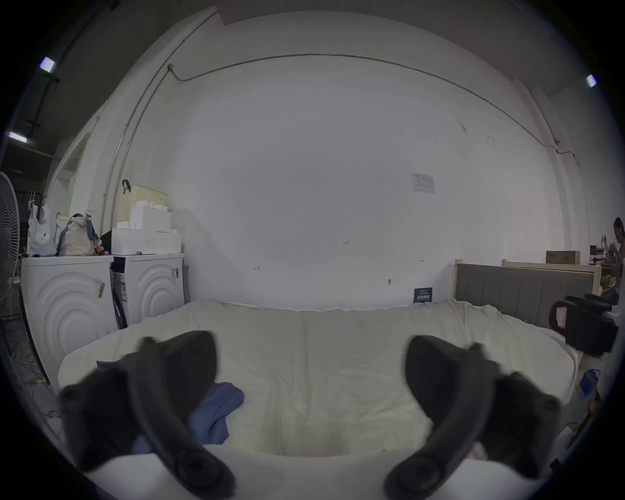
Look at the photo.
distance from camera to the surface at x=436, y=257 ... 1.28 meters.
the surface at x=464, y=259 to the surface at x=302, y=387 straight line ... 1.65 meters.
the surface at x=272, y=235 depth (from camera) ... 1.31 meters.
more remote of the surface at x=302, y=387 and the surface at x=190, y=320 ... The surface at x=190, y=320.
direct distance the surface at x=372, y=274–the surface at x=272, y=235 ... 0.78 meters.
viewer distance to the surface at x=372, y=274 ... 1.29 meters.
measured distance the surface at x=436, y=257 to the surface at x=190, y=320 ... 1.73 meters.
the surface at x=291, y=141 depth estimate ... 1.32 meters.
